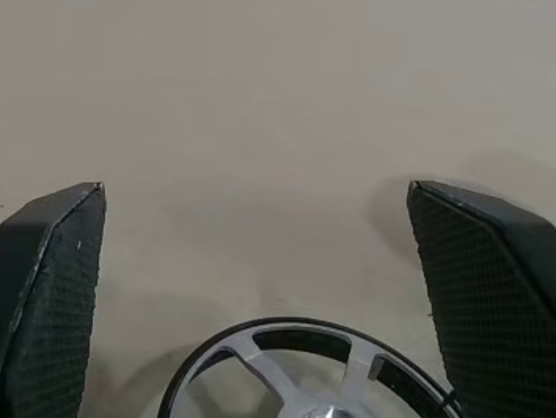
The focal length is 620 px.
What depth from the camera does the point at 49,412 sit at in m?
0.072

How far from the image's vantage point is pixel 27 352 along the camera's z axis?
0.064 metres

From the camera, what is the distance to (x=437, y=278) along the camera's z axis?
0.332ft

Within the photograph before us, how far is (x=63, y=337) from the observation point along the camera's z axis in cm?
7.7

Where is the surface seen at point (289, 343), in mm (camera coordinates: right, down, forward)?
(3, 37, 182)

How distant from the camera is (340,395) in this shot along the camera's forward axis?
0.171 m

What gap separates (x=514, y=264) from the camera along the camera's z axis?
76 millimetres

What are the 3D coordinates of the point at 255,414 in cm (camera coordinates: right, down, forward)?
(-0.6, 5.6, 17.7)

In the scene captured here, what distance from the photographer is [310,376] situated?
0.184 meters

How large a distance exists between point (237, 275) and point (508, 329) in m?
0.159

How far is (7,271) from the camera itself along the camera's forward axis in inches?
2.71

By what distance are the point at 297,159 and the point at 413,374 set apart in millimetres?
144

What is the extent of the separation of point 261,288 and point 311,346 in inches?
1.94

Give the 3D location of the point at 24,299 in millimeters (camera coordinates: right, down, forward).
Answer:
(-27, 10, 66)

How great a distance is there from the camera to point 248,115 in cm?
32.7
